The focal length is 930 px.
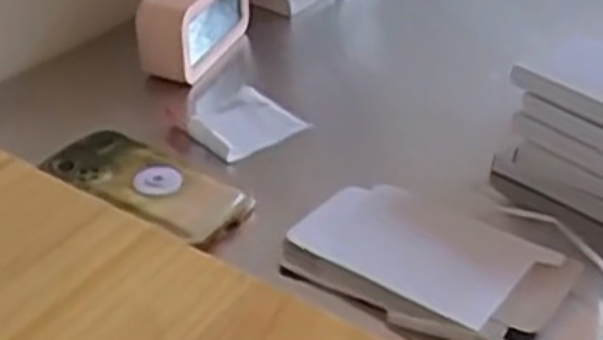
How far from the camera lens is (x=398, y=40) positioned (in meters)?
1.167

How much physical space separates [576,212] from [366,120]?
54.7cm

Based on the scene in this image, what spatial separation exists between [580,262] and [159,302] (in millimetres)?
286

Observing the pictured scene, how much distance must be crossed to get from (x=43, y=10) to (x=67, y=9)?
2.8cm

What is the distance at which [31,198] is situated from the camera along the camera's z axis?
63.1 centimetres

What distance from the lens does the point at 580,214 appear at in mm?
719

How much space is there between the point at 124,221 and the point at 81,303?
0.229 feet

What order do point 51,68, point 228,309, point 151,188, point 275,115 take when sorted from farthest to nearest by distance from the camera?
1. point 51,68
2. point 275,115
3. point 151,188
4. point 228,309

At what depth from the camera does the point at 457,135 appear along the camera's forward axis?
48.48 inches

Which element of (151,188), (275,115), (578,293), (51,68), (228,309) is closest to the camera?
(228,309)

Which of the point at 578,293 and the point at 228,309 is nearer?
the point at 228,309

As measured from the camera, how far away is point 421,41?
1.161 m

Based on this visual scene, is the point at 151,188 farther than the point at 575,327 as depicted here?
Yes

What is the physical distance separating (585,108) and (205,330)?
342 mm

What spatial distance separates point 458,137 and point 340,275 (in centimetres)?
63.7

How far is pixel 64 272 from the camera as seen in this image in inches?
22.70

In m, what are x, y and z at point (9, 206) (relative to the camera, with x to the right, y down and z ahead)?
(-0.191, 0.024, 0.621)

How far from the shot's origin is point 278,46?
3.311 ft

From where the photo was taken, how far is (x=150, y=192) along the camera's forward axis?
702 millimetres

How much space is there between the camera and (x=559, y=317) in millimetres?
592

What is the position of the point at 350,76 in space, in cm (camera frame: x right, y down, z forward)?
(6.3, -12.0, 118.4)

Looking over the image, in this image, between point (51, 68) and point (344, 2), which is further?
point (344, 2)

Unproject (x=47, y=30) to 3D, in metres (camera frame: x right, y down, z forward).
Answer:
(-0.281, -0.155, 1.043)
